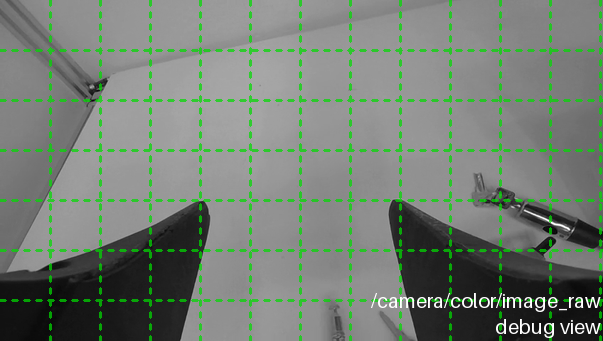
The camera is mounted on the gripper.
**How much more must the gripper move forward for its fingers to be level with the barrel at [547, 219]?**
About 5.6 cm

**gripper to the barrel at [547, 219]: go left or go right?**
Right

